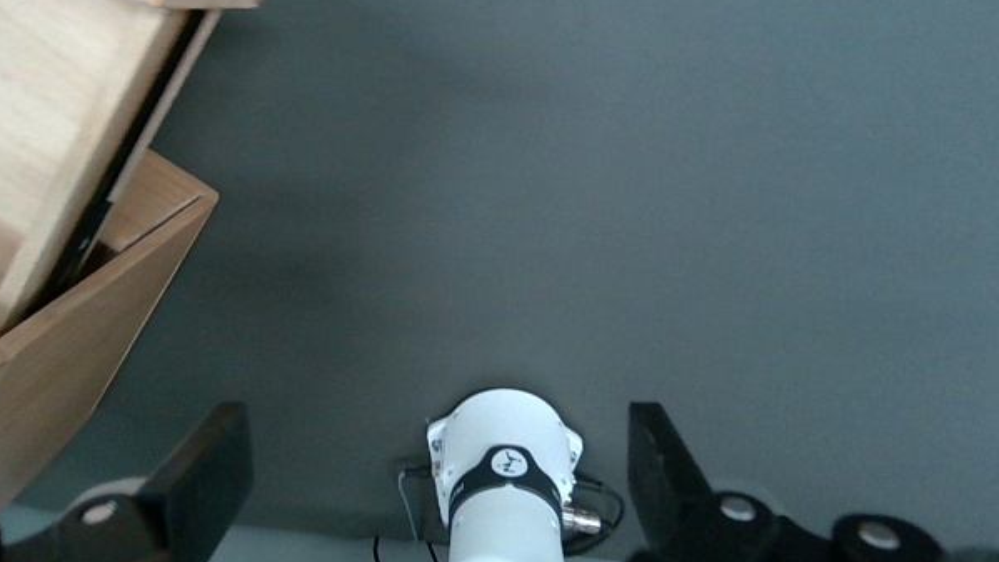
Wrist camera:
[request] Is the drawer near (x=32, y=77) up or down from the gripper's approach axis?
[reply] up
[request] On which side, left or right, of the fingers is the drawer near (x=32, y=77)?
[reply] left
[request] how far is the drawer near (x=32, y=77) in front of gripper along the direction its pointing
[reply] 0.219 m
